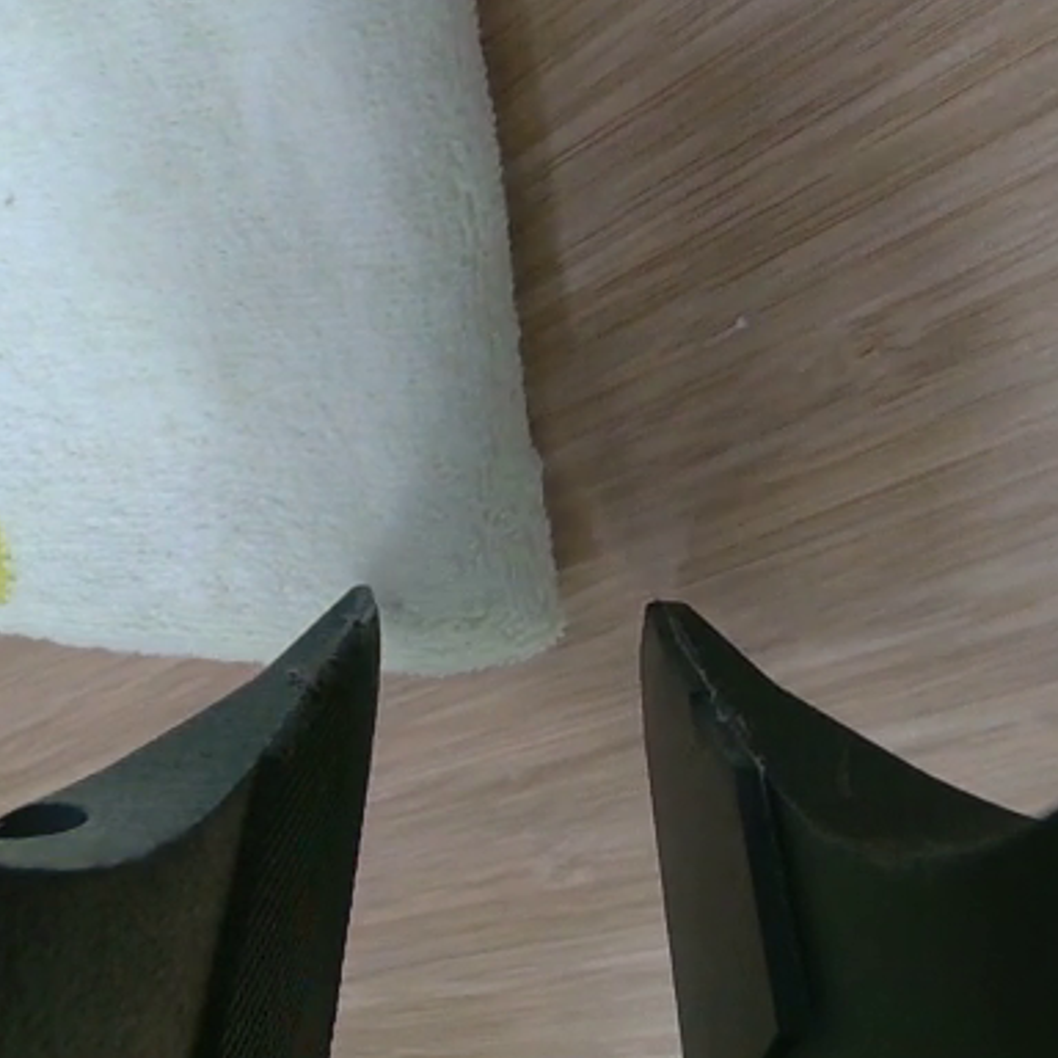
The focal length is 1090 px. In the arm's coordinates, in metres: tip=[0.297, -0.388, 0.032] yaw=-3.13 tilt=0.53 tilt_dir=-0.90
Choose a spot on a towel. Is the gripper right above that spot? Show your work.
Towel: pixel (89, 304)
Spot straight below the gripper: (538, 589)
Offset right in the image ≈ -0.066 m
Offset up in the image ≈ 0.038 m
Image right, in the arm's axes = (cos(yaw), sin(yaw)) = (cos(-3.13), sin(-3.13)) = (-1.000, -0.012)
Image up, in the arm's axes = (-sin(yaw), cos(yaw)) = (0.012, -1.000)
Move = offset right * image right + offset up * image up = -0.066 * (-1.000, -0.012) + 0.038 * (0.012, -1.000) = (0.066, -0.037) m
Goal = tip + move = (0.297, -0.388) + (0.066, -0.037) = (0.363, -0.425) m
Length of the move = sqrt(0.066^2 + (-0.037)^2) = 0.076 m
Lined up (within 0.02 m)? 0.076 >= 0.02, so no
